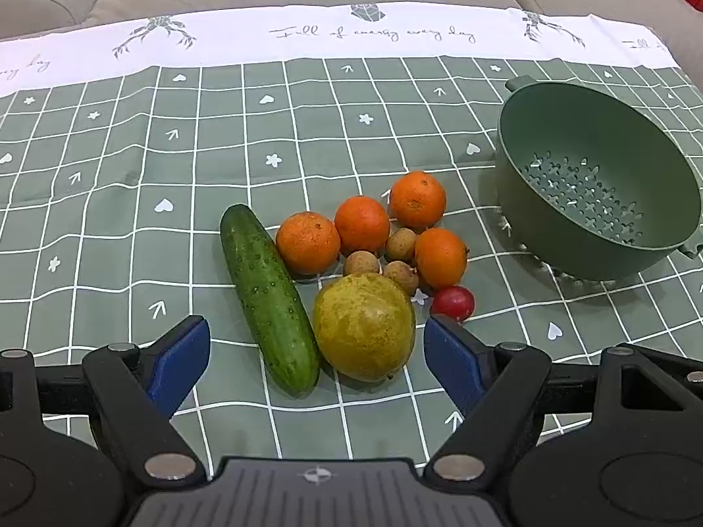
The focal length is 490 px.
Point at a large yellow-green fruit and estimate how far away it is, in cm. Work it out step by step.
Location: (364, 327)
Endpoints: (348, 274), (383, 380)
Apparent size = √((383 - 348)² + (380 - 274)²) = 112 px
Real size ≈ 6.8 cm
Depth = focal length · real size / apparent size = 490 · 6.8 / 112 = 29.8 cm
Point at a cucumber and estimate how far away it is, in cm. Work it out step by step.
Location: (268, 295)
Endpoints: (243, 311), (296, 289)
Apparent size = √((296 - 243)² + (311 - 289)²) = 57 px
Real size ≈ 3.8 cm
Depth = focal length · real size / apparent size = 490 · 3.8 / 57 = 32.7 cm
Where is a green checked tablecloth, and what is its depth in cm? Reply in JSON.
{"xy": [51, 229], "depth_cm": 37.6}
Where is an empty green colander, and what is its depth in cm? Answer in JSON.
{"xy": [601, 179], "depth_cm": 43.1}
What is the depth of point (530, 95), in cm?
40.5
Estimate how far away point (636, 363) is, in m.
0.078
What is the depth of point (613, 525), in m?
0.040
